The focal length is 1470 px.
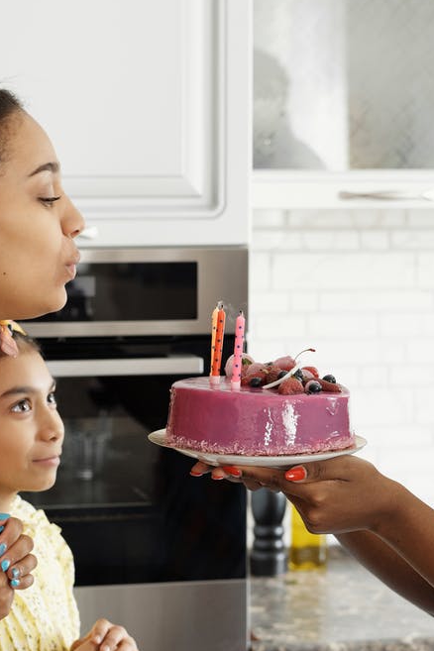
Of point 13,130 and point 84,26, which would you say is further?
point 84,26

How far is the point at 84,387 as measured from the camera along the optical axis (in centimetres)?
259

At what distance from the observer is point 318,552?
321 cm

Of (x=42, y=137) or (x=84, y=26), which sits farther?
(x=84, y=26)

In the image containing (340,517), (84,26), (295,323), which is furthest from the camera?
(295,323)

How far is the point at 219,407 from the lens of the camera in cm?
163

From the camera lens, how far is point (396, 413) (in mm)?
3361

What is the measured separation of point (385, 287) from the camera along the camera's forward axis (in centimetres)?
335

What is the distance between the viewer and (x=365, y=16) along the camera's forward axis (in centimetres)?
284

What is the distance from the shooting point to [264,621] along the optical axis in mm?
2799

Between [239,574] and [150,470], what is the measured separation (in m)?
0.26

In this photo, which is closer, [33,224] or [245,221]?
[33,224]

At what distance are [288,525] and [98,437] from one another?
2.60 ft

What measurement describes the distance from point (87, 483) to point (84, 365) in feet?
0.70

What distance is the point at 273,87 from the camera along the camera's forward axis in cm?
280

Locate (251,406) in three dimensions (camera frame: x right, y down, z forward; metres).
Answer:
(0.04, 0.09, 1.62)

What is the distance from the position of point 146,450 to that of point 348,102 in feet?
2.56

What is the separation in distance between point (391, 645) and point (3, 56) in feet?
4.11

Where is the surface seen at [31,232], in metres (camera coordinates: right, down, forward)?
(-0.21, -0.10, 1.67)

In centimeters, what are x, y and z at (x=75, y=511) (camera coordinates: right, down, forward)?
(-25, 33, 261)

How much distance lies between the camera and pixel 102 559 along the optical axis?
103 inches

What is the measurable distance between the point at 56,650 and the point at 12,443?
0.29 meters

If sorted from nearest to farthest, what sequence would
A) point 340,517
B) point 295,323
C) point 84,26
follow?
point 340,517 → point 84,26 → point 295,323
